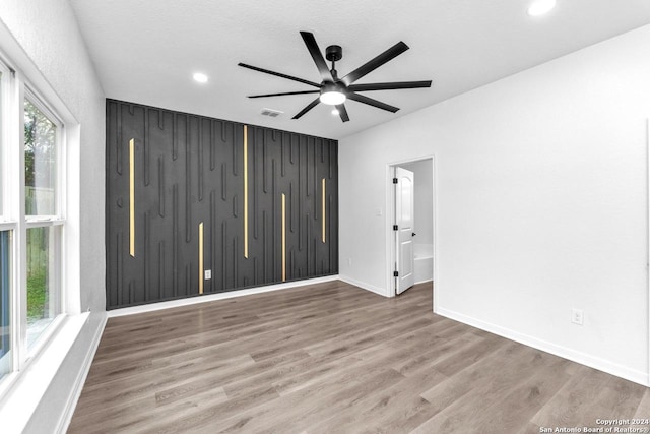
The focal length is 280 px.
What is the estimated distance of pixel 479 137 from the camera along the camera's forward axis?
3.24 meters

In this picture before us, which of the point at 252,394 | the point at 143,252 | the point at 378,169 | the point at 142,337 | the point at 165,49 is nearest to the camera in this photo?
the point at 252,394

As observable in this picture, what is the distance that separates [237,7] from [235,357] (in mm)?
2850

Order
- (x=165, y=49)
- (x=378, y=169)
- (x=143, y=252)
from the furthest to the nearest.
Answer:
(x=378, y=169) → (x=143, y=252) → (x=165, y=49)

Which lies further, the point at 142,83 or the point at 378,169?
the point at 378,169

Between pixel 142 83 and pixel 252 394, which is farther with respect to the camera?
pixel 142 83

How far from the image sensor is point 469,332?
3.12 m

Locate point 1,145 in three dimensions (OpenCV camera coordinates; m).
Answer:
(-1.48, -0.32, 1.29)

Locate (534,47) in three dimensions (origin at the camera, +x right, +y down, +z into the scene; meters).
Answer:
(1.83, -1.48, 2.47)

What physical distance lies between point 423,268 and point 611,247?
3247 mm

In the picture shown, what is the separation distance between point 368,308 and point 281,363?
1.74 m

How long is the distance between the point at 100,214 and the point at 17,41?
2.44 m

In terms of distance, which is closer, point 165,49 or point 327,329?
point 165,49

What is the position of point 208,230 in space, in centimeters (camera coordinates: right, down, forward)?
(-173, 20, 421)

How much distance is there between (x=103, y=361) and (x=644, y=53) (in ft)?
16.9

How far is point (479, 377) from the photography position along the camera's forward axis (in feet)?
7.46

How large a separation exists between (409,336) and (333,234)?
279 centimetres

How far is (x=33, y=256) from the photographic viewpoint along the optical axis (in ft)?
5.44

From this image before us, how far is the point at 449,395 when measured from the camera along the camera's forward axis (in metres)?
2.05

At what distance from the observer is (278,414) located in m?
1.88

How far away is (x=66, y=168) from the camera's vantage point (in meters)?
2.08

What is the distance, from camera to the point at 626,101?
7.45 feet

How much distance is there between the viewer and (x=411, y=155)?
4.05m
